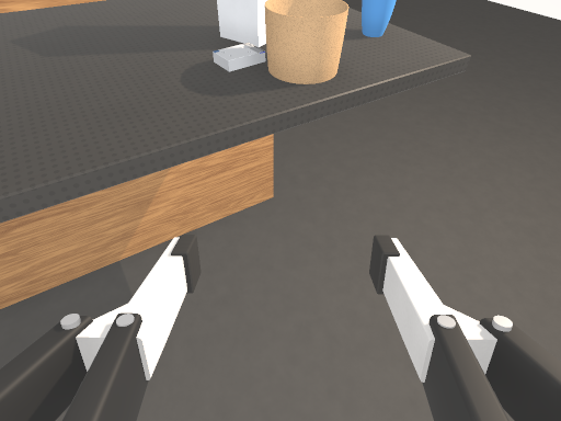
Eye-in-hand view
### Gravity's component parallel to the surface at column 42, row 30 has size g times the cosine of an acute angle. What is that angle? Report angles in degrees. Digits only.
90

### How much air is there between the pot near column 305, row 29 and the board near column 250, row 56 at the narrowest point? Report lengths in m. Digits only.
0.01

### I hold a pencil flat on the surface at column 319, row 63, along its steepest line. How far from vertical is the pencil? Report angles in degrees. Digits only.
4

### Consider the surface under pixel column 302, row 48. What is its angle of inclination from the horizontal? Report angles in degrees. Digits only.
87

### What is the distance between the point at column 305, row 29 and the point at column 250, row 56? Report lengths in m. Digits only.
0.12

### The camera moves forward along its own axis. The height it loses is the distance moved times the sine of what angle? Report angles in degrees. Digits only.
45

